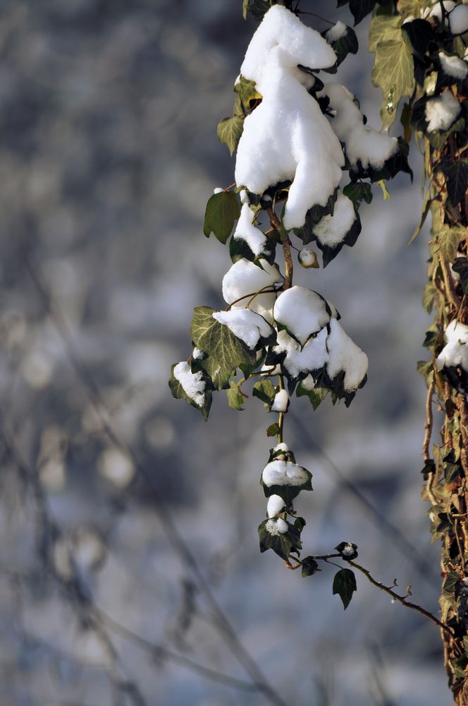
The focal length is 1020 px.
The trailing vine stem at (379, 586) lies at roughly 0.82 m from the camera.
Relative to the camera, the green ivy leaf at (392, 68) sits at a depth of 0.74 m.
The distance between the lens and the snow mound on foliage at (357, 130) is 0.75 m.
The range from the camera to the snow-covered leaf at (218, 346) is 0.71 m.
